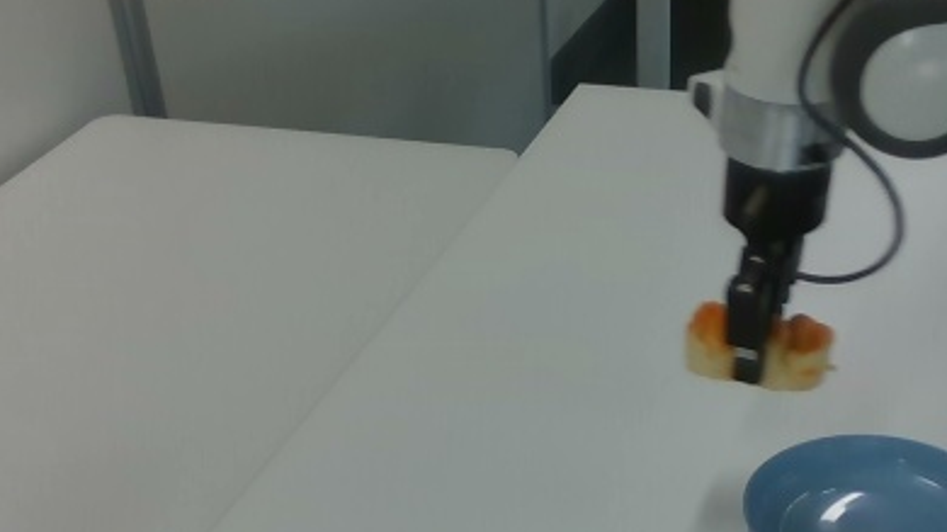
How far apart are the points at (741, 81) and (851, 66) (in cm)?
12.1
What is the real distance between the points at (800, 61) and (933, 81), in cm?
12.8
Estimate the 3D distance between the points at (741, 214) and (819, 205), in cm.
5.4
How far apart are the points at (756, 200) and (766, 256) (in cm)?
4.2
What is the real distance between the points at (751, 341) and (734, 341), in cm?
1.4
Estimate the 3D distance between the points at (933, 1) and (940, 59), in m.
0.033
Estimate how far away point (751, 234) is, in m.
1.037
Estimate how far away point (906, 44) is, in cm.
83.8
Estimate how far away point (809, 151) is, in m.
0.987
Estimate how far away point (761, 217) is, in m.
1.026
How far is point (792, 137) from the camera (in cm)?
97.9
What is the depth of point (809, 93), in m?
0.961
